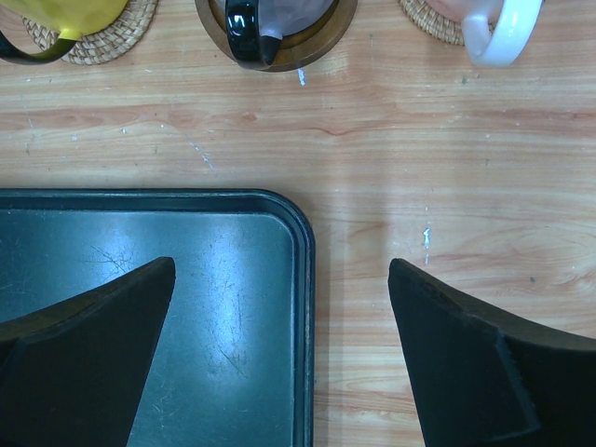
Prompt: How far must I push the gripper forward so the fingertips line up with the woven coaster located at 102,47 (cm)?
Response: 17.6 centimetres

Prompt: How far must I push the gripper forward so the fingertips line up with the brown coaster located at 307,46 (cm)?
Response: 15.4 centimetres

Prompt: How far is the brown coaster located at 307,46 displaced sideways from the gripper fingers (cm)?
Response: 1.4 centimetres to the right

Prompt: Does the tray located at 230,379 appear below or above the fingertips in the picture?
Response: below

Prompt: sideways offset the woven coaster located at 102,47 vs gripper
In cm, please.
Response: 13.0 centimetres to the left

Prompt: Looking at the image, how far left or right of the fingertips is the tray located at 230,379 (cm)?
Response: 4.0 centimetres to the left

